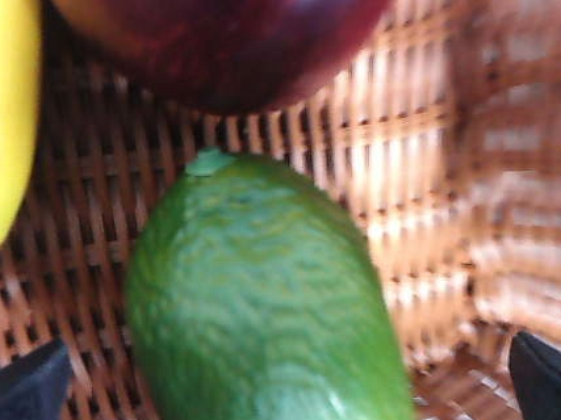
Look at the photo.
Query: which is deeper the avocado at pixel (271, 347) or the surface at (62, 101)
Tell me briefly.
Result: The surface at (62, 101) lies farther out.
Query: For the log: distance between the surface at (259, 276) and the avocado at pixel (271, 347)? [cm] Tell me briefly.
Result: About 1.3 cm apart.
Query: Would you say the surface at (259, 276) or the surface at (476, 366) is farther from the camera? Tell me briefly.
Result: The surface at (476, 366) is further away.
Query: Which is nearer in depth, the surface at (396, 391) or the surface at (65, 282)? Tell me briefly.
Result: The nearer one is the surface at (396, 391).
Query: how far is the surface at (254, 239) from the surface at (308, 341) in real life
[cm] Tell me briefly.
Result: Somewhere around 2.1 cm.
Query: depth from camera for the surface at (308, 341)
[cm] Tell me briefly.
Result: Somewhere near 10.4 cm.
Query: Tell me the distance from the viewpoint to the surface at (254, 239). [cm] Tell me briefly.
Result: 10.9 cm or so.
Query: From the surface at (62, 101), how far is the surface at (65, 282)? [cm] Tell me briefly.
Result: It comes to 4.5 cm.
